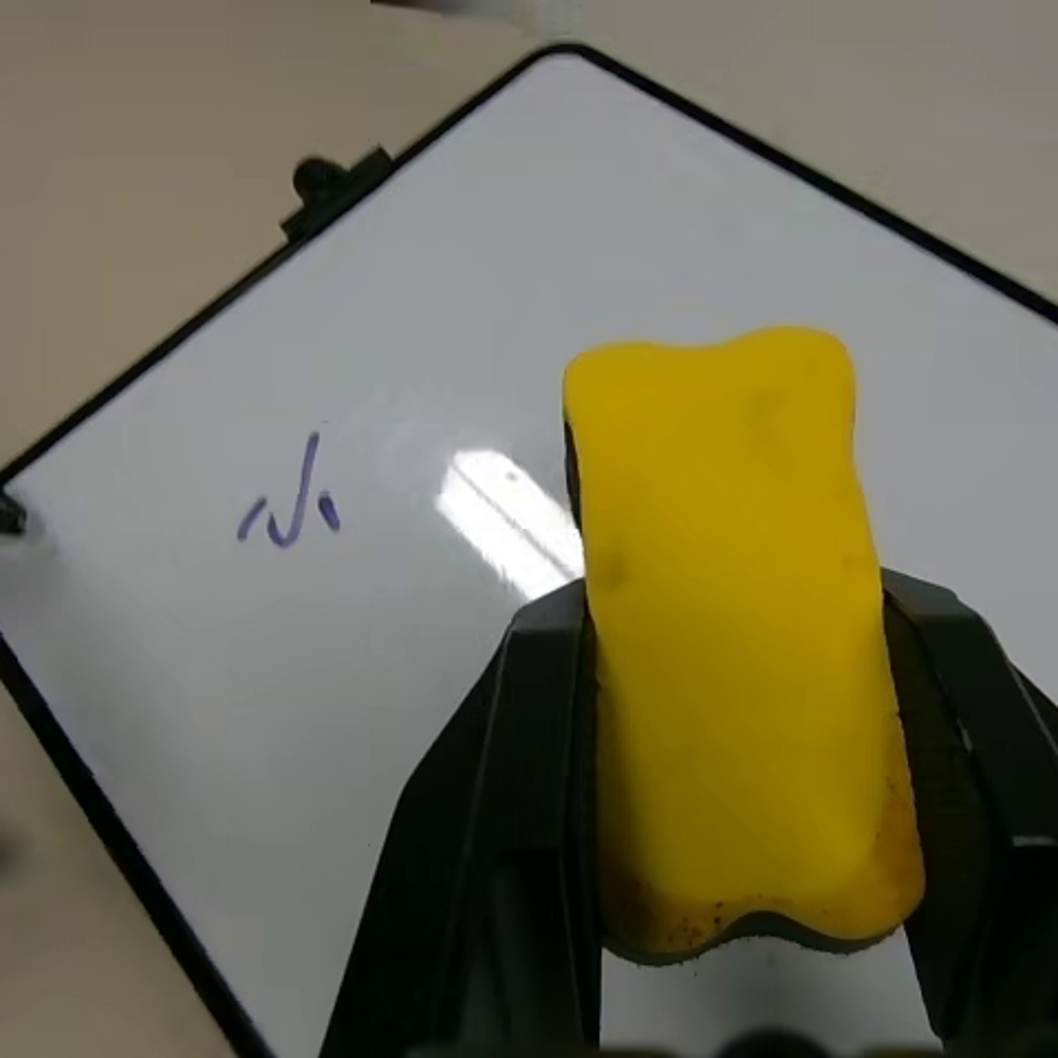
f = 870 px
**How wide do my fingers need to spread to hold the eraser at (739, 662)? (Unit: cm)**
approximately 2.8 centimetres

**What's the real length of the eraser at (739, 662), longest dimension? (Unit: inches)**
approximately 2.4 inches

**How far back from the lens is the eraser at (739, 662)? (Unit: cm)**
approximately 8.1 centimetres

